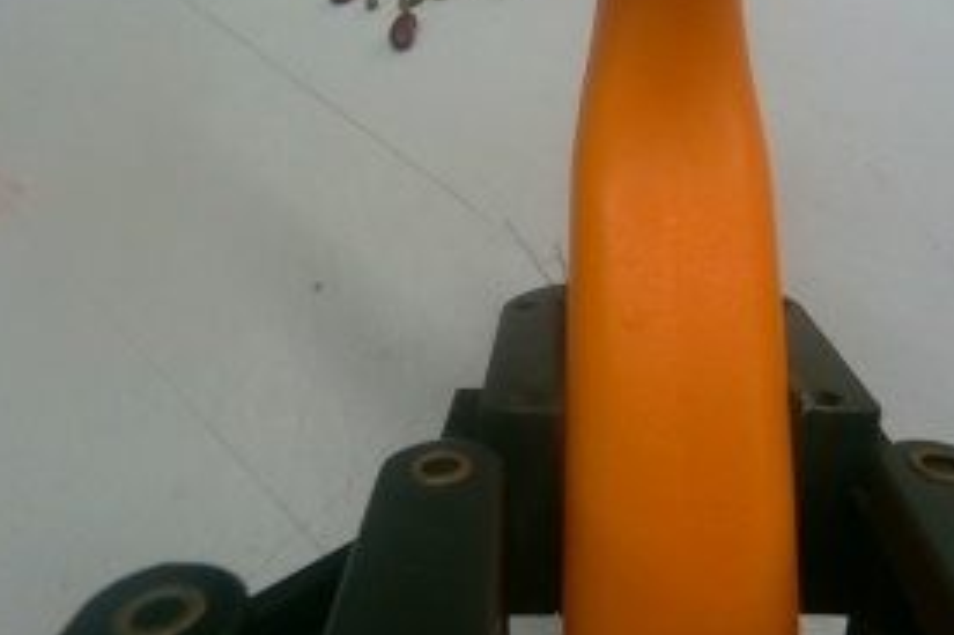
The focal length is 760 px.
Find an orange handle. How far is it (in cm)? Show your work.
Pixel: (678, 480)
Opposite edges: (570, 305), (778, 305)
Size in pixels = 778 − 570 = 208 px
Actual size ≈ 2.2 cm
Depth = focal length × actual size / size in pixels = 760 × 2.2 / 208 = 8.0 cm
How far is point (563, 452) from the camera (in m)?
0.078
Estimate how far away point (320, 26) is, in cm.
26.4
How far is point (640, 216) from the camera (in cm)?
8.3
